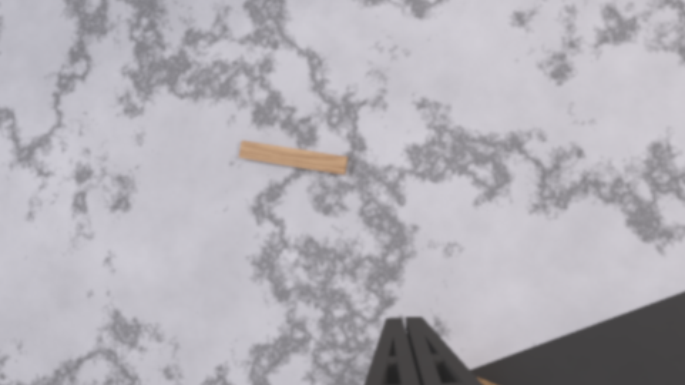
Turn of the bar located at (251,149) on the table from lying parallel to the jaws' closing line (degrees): 12
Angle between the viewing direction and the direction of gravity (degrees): 13
